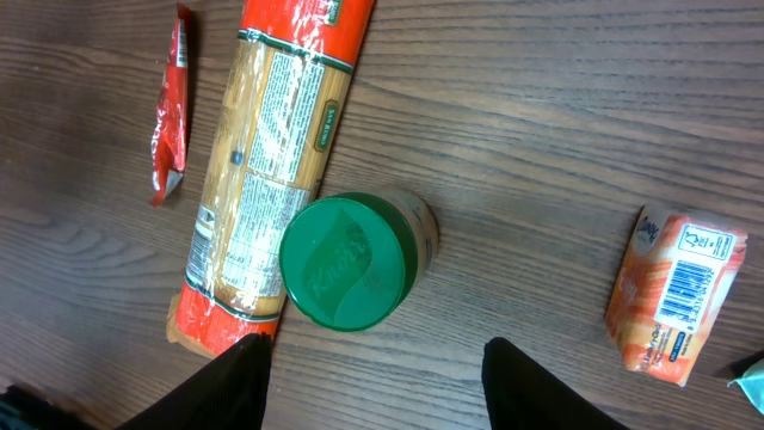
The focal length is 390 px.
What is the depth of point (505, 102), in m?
0.227
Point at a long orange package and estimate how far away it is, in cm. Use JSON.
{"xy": [685, 252], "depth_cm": 16.2}
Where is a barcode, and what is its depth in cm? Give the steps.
Position in the image: (688, 292)
Edge pixels: (675, 327), (696, 264)
Apparent size = sqrt((696 - 675)**2 + (327 - 264)**2) = 66 px
True size ~ 2.8 cm
Distance from the camera = focal length * true size / apparent size = 390 * 2.8 / 66 = 16.5 cm
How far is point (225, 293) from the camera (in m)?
0.271
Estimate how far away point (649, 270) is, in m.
0.175
